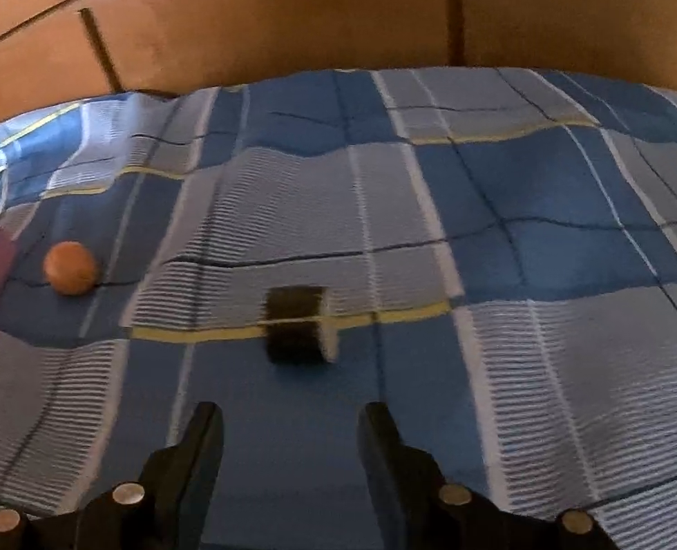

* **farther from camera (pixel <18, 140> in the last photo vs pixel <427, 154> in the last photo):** Pixel <18, 140> in the last photo
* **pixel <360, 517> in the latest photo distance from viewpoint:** 13.8 centimeters
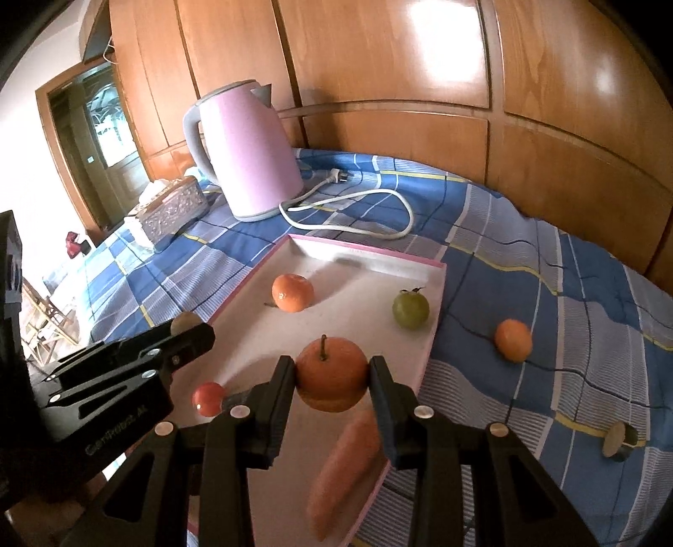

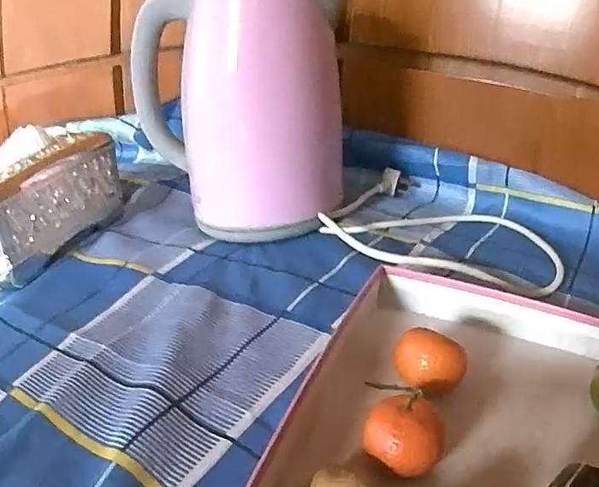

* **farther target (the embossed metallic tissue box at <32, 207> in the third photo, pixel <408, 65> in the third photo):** Pixel <408, 65> in the third photo
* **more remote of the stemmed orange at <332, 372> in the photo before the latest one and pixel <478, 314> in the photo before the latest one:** Pixel <478, 314> in the photo before the latest one
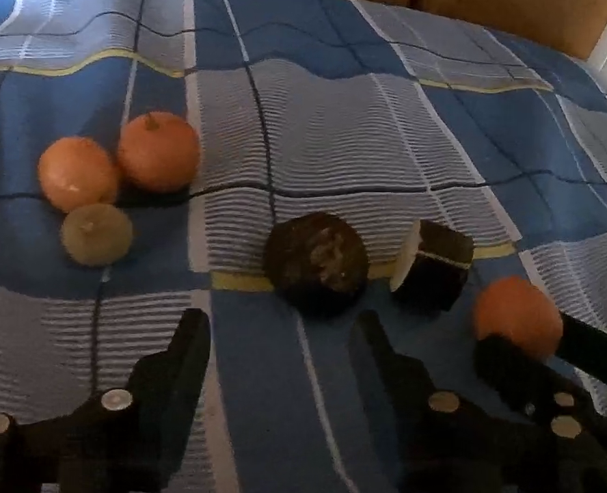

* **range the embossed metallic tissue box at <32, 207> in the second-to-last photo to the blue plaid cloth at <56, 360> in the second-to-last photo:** 18.3 centimeters
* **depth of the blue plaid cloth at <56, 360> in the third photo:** 33.7 centimeters
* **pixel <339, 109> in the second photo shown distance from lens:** 40.8 centimeters
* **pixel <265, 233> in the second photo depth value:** 38.5 centimeters
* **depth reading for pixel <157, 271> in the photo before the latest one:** 43.6 centimeters
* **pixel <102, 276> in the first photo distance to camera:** 24.4 centimeters
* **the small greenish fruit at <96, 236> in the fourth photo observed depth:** 14.8 centimeters
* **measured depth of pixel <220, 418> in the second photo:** 7.2 centimeters
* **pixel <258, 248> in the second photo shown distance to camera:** 35.8 centimeters
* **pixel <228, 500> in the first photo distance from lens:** 14.6 centimeters
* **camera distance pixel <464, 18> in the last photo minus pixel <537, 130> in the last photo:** 15.8 centimeters
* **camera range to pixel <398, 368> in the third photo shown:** 27.3 centimeters
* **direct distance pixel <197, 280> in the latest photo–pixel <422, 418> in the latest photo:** 11.0 centimeters
